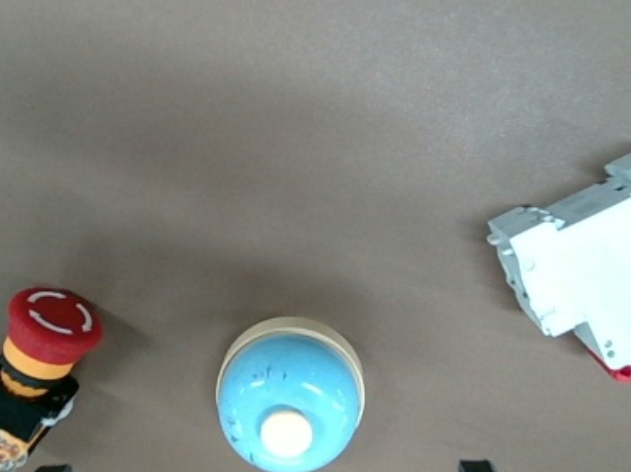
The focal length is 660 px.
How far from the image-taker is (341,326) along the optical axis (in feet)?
0.927

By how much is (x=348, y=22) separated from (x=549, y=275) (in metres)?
0.123

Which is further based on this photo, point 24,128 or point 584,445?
point 584,445

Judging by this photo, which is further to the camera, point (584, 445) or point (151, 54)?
point (584, 445)

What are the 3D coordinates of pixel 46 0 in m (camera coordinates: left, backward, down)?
(0.106, -0.255, -0.093)

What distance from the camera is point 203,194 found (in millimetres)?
271

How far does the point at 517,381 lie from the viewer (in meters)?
0.287

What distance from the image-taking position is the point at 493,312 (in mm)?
280

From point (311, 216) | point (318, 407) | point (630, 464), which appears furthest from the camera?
point (630, 464)

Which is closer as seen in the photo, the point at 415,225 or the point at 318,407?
the point at 318,407

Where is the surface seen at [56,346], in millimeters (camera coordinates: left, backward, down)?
(100, -250, 43)

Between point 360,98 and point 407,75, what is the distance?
0.021 meters

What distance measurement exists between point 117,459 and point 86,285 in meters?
0.083

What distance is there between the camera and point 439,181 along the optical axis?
269 mm

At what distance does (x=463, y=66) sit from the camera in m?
0.259

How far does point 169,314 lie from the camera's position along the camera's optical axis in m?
0.282

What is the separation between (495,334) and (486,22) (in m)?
0.129

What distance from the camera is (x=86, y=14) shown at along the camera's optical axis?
0.256 m

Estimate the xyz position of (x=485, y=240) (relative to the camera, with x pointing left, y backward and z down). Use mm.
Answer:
(-71, -274, 2)

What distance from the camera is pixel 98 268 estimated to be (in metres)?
0.278

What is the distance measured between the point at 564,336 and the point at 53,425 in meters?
0.219

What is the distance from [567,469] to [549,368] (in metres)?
0.050

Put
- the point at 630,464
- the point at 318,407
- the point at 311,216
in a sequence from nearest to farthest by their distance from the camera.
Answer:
the point at 318,407, the point at 311,216, the point at 630,464
